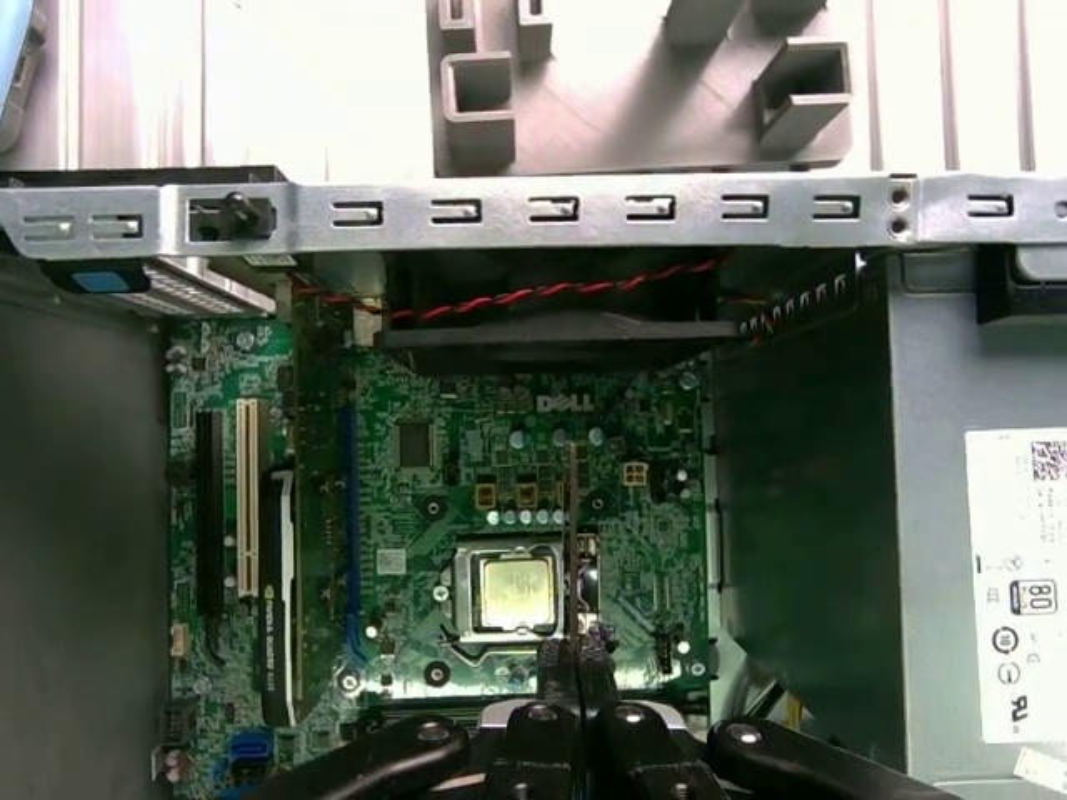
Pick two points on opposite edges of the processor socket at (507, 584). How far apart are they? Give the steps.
True size ≈ 4.7 cm
Endpoints: (507, 539), (507, 642)
Apparent size = 642 − 539 = 103 px
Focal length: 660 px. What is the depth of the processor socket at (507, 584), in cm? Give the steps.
Distance from the camera = focal length × true size ÷ apparent size = 660 × 4.7 ÷ 103 = 30.1 cm
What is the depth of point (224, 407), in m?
0.300
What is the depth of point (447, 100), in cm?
28.1
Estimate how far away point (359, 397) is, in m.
0.304
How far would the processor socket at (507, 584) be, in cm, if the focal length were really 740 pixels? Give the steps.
Distance from the camera = focal length × true size ÷ apparent size = 740 × 4.7 ÷ 103 = 33.8 cm
